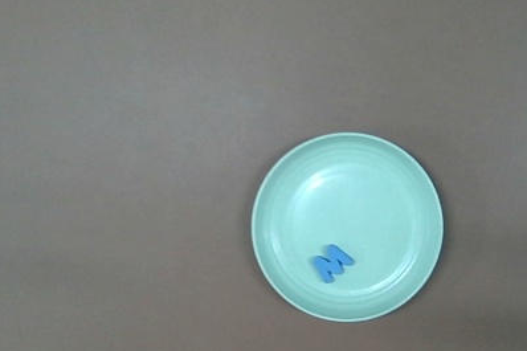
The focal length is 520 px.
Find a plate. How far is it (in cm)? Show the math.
Position in the image: (347, 220)
Opposite edges: (252, 227), (442, 227)
Apparent size = 442 − 252 = 190 px
Physical size ≈ 20.0 cm
Depth = focal length × physical size / apparent size = 520 × 20.0 / 190 = 54.7 cm
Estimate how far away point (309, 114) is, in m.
0.55
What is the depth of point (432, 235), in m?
0.53
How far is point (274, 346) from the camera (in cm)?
59.6
